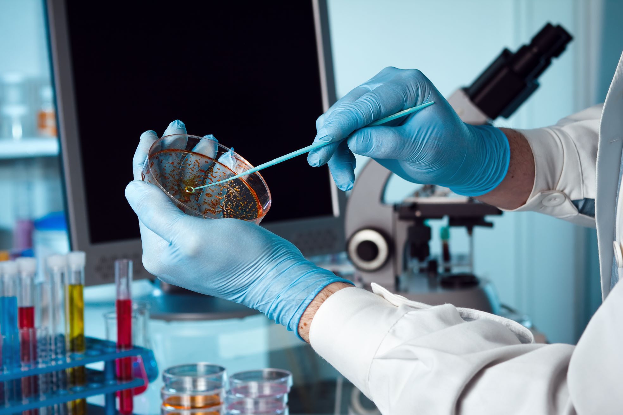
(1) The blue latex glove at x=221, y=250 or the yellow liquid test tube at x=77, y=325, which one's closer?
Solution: blue latex glove
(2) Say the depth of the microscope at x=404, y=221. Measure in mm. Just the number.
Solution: 1369
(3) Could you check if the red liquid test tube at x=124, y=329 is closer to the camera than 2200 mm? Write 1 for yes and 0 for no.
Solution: 1
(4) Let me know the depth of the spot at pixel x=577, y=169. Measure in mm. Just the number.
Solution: 1018
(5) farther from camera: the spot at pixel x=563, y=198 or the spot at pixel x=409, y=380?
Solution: spot at pixel x=563, y=198
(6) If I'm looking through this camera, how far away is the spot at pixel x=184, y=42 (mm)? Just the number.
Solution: 1287
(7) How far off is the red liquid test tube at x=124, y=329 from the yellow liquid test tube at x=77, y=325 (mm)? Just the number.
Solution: 44
